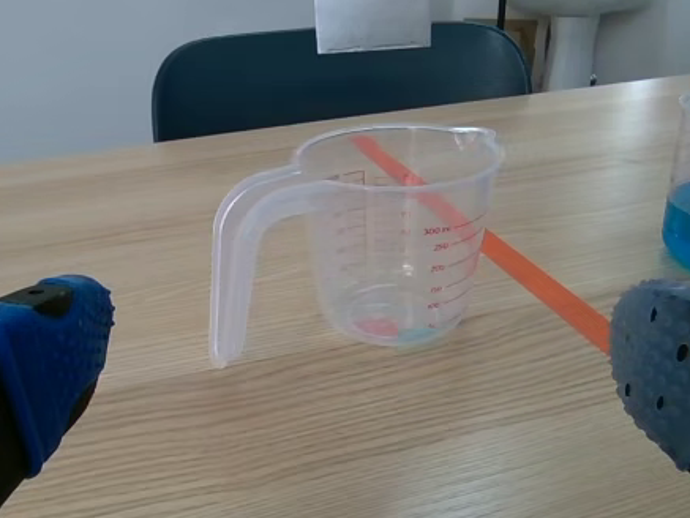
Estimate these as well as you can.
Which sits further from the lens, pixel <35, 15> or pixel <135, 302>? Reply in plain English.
That's pixel <35, 15>.

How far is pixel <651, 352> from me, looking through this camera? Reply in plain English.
About 9.8 cm.

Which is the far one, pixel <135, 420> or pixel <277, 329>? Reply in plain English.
Farther: pixel <277, 329>

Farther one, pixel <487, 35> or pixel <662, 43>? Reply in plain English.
Pixel <662, 43> is more distant.

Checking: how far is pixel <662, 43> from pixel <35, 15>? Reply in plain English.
Somewhere around 209.9 cm.

